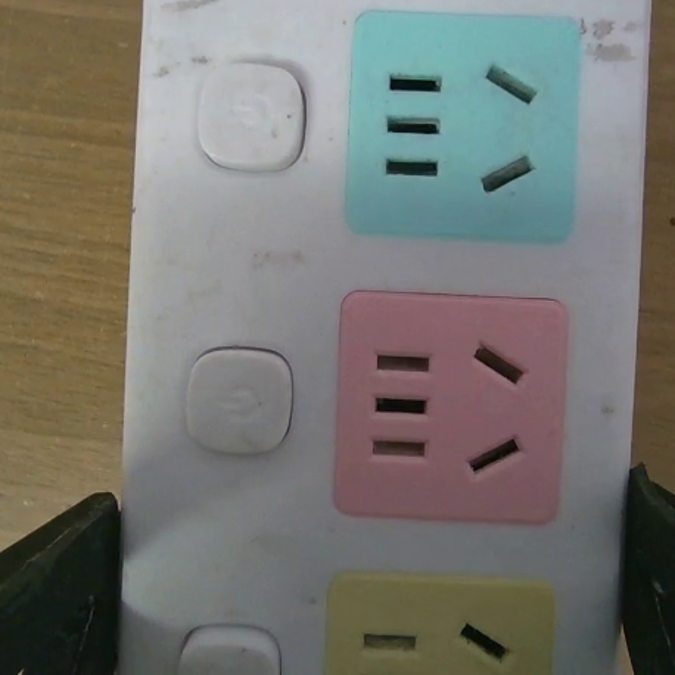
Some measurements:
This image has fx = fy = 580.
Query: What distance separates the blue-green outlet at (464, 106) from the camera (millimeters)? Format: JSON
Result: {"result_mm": 83}
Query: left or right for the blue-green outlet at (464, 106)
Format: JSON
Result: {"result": "right"}
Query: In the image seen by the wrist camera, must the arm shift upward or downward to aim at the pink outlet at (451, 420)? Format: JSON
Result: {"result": "up"}
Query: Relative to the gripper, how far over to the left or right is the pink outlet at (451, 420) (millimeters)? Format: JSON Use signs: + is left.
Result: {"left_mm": -11}
